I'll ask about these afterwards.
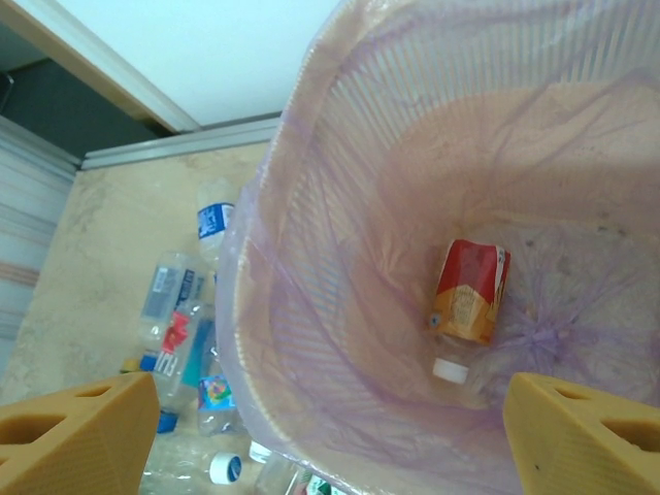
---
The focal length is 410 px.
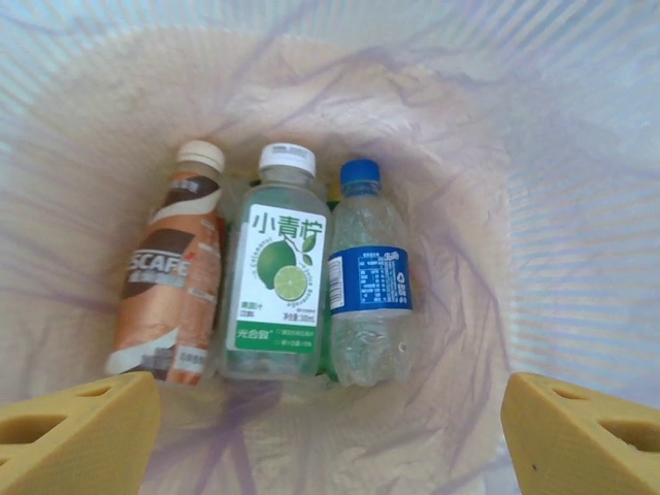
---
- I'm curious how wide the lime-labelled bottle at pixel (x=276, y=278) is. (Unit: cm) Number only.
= 6.3
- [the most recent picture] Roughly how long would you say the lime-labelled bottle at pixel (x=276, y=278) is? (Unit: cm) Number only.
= 15.8
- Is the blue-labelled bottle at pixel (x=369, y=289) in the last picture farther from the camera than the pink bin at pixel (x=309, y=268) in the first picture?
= Yes
